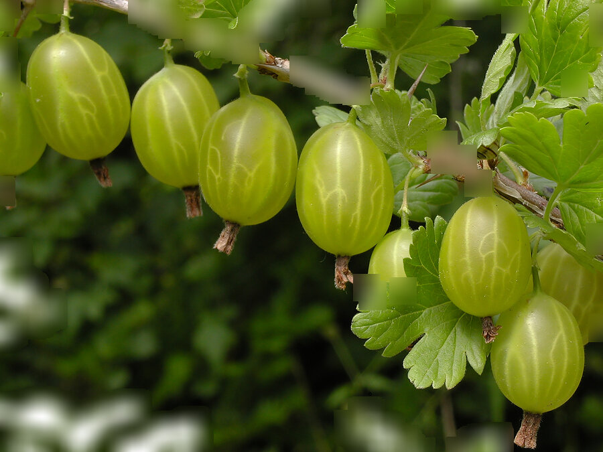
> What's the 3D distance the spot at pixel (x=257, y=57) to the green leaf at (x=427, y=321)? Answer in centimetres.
5.5 centimetres
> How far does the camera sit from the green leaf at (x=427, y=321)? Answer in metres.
0.160 metres
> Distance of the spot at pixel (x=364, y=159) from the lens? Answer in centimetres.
15.2 centimetres
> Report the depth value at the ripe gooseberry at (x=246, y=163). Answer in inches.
6.0 inches
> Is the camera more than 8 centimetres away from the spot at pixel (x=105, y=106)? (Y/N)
Y
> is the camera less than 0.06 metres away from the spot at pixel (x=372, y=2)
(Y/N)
N
